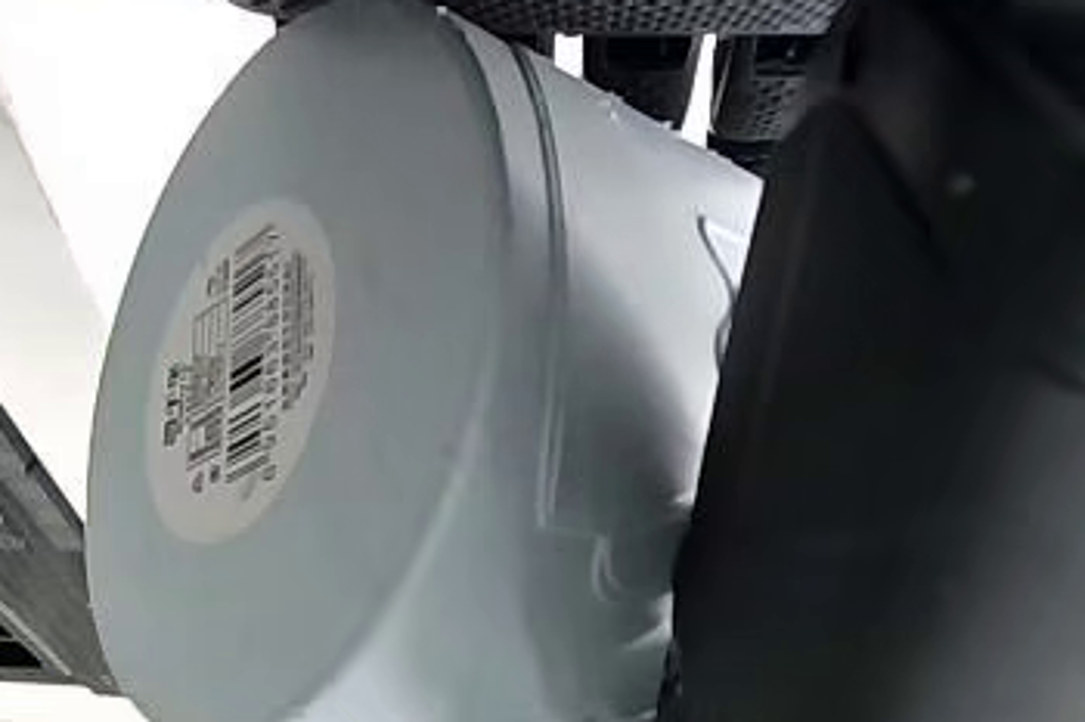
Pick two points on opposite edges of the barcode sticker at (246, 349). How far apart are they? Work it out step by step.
Real span ≈ 3.2 cm
Opposite edges: (199, 541), (284, 201)
Span in pixels = √((284 - 199)² + (541 - 201)²) = 350 px
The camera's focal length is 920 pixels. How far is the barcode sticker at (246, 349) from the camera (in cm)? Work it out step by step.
Depth = focal length · real span / span in pixels = 920 · 3.2 / 350 = 8.4 cm
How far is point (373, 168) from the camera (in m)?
0.080
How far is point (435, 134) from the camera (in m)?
0.076
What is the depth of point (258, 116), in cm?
9.5
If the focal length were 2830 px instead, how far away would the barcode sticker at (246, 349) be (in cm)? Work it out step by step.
Depth = focal length · real span / span in pixels = 2830 · 3.2 / 350 = 25.9 cm
